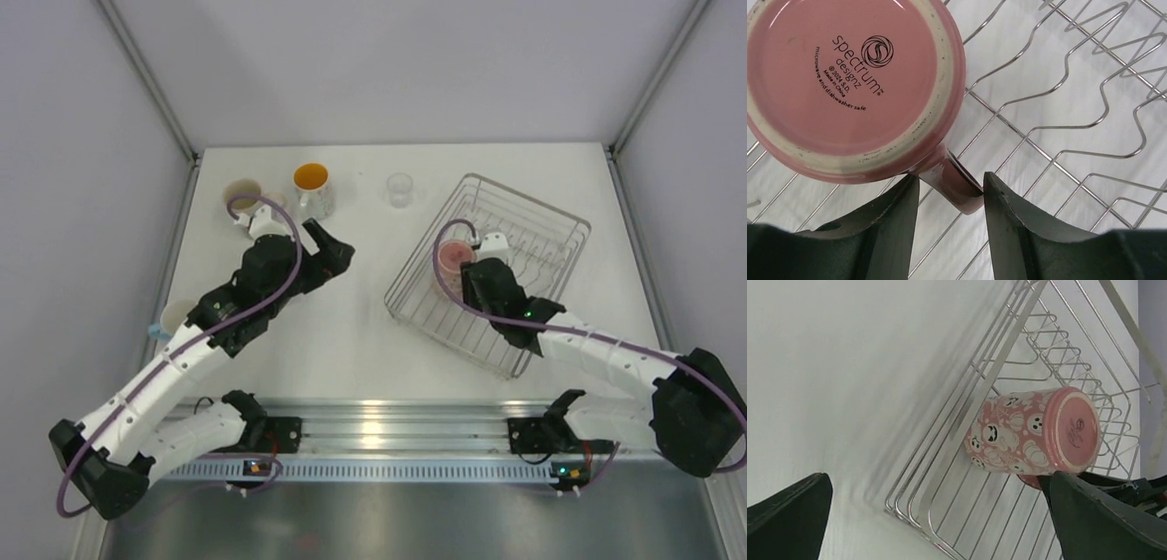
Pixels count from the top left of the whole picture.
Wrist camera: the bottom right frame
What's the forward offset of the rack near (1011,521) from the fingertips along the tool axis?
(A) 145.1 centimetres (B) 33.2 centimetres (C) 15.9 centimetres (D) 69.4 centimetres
(C) 15.9 centimetres
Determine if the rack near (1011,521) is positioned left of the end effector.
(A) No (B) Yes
(A) No
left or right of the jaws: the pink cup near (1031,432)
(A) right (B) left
(A) right
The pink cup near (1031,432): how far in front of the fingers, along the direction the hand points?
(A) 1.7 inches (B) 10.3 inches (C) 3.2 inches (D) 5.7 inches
(D) 5.7 inches
